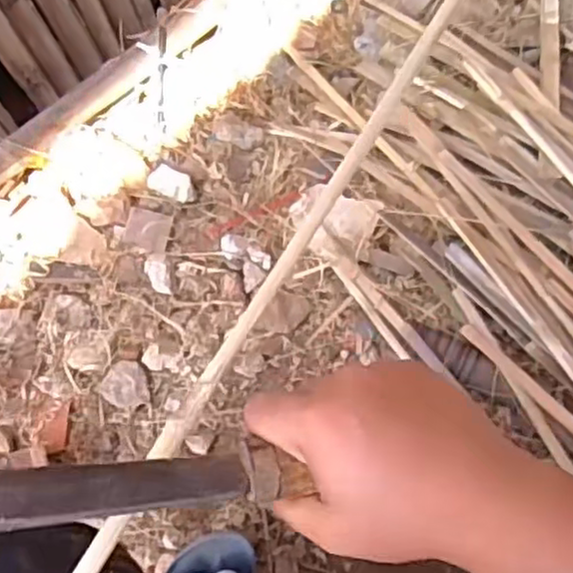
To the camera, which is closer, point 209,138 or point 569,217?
point 569,217

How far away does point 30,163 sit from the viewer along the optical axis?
891 millimetres

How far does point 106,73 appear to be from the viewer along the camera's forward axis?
94.7 cm

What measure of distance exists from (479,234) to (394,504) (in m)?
0.55

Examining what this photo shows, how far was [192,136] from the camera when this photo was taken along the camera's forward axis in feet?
3.05

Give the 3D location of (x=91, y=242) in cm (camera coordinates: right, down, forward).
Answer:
(-23.9, -5.5, 86.2)

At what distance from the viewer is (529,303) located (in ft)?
2.53

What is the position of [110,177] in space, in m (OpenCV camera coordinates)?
(-0.235, -0.146, 0.935)

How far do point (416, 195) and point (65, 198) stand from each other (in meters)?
0.44

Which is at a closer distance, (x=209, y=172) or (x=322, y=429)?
(x=322, y=429)

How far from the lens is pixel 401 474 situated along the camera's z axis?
298 mm

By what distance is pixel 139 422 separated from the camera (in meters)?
0.81

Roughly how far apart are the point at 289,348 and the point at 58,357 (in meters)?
0.27

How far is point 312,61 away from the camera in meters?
1.01

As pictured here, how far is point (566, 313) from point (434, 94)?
0.34m

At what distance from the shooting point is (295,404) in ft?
1.07

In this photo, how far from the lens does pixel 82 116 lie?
36.22 inches

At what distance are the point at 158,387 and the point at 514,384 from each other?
408 millimetres

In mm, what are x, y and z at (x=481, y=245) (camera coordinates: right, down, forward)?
(227, -48, 793)

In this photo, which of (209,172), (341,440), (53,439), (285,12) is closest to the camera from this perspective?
(341,440)

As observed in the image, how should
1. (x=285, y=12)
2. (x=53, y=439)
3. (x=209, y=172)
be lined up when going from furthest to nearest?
(x=285, y=12), (x=209, y=172), (x=53, y=439)

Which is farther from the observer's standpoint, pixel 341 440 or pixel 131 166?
pixel 131 166

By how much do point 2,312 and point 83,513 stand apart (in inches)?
23.32
